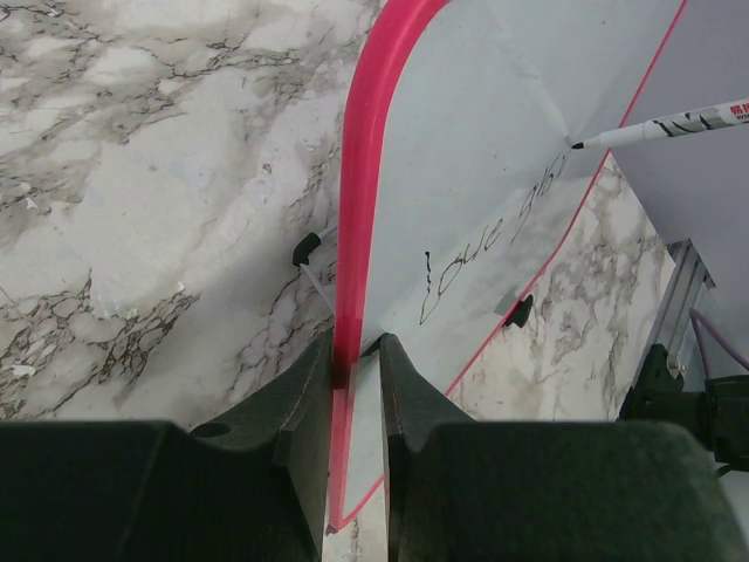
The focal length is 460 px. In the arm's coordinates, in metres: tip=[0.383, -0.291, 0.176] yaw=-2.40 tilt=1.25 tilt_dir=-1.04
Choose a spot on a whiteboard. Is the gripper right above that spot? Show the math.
Whiteboard: at (480, 182)
Going straight down, the gripper lands at: (223, 385)
Error right in the picture ≈ 0.023 m
Error up in the picture ≈ 0.049 m
Picture right, in the arm's axes = (cos(yaw), sin(yaw)) = (cos(-2.40), sin(-2.40)) = (-0.737, -0.675)
Picture up, in the arm's axes = (-sin(yaw), cos(yaw)) = (0.675, -0.737)
Move = error right × picture right + error up × picture up = 0.023 × (-0.737, -0.675) + 0.049 × (0.675, -0.737) = (0.016, -0.052) m
Goal = tip + move = (0.383, -0.291) + (0.016, -0.052) = (0.399, -0.343) m
Distance to move = √(0.016² + (-0.052)²) = 0.054 m
Lined up (within 0.02 m)? 0.054 ≥ 0.02, so no
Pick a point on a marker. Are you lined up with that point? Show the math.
Marker: at (732, 114)
Going straight down, the gripper lands at: (223, 385)
Error right in the picture ≈ 0.139 m
Error up in the picture ≈ 0.102 m
Picture right, in the arm's axes = (cos(yaw), sin(yaw)) = (cos(-2.40), sin(-2.40)) = (-0.737, -0.675)
Picture up, in the arm's axes = (-sin(yaw), cos(yaw)) = (0.675, -0.737)
Move = error right × picture right + error up × picture up = 0.139 × (-0.737, -0.675) + 0.102 × (0.675, -0.737) = (-0.034, -0.169) m
Goal = tip + move = (0.383, -0.291) + (-0.034, -0.169) = (0.349, -0.460) m
Distance to move = √((-0.034)² + (-0.169)²) = 0.172 m
Lined up (within 0.02 m)? 0.172 ≥ 0.02, so no
